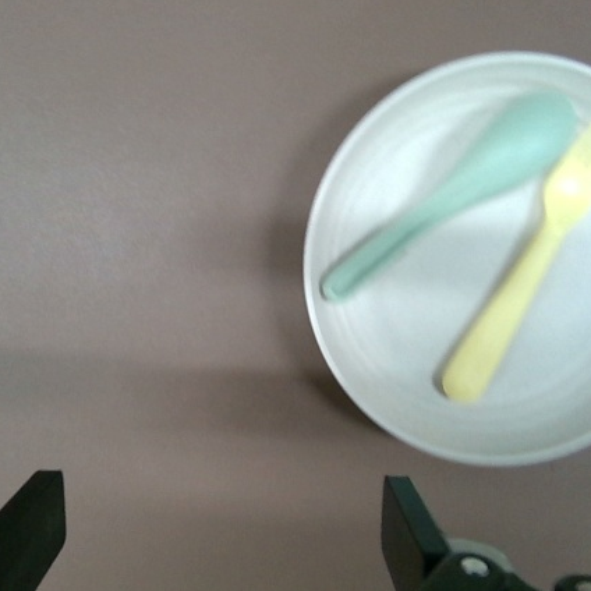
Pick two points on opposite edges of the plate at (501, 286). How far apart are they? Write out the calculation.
True size ≈ 20.0 cm
Edges: (501, 53), (501, 464)
Size in pixels = 464 − 53 = 411 px
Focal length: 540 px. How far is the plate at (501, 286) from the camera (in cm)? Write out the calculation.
Depth = focal length × true size / size in pixels = 540 × 20.0 / 411 = 26.3 cm
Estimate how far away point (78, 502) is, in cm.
29.6
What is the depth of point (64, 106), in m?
0.275
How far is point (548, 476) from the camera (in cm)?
30.1
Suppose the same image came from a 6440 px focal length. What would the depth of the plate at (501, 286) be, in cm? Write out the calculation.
Depth = focal length × true size / size in pixels = 6440 × 20.0 / 411 = 313.4 cm
